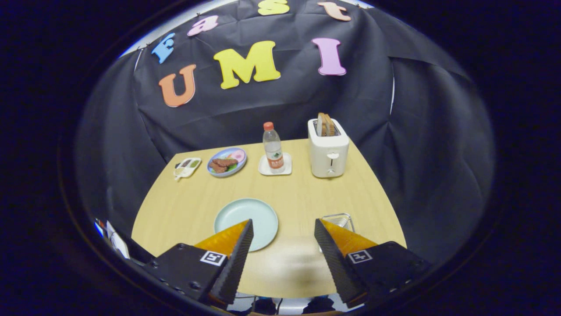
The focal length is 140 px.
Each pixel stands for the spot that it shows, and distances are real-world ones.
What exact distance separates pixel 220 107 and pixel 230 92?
0.120 m

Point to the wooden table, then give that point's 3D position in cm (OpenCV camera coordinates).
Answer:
(298, 192), at (4.7, 12.5, 47.6)

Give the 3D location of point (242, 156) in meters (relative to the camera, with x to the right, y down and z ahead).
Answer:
(-0.204, -0.029, 0.660)

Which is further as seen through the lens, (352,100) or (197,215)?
(352,100)

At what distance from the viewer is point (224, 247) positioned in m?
0.081

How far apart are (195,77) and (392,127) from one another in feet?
4.223

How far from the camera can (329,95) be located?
0.695m

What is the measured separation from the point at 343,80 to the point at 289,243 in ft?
2.957

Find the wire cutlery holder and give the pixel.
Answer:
(338, 220)

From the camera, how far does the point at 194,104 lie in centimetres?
68.4

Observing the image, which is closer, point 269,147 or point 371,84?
point 269,147

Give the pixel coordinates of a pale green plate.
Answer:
(246, 217)

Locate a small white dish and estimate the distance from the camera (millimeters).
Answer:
(187, 167), 631 millimeters

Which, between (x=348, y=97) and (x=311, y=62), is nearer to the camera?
(x=311, y=62)

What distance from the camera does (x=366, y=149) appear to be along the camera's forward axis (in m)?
0.858

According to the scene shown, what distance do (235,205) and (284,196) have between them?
17.3cm

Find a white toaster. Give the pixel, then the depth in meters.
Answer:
(328,149), 0.416 meters

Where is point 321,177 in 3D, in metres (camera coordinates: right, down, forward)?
(0.137, 0.066, 0.505)

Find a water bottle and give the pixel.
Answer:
(273, 148)

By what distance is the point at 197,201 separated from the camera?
0.473m

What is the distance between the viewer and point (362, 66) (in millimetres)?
527

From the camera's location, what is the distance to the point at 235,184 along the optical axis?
539mm

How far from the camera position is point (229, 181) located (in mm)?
556
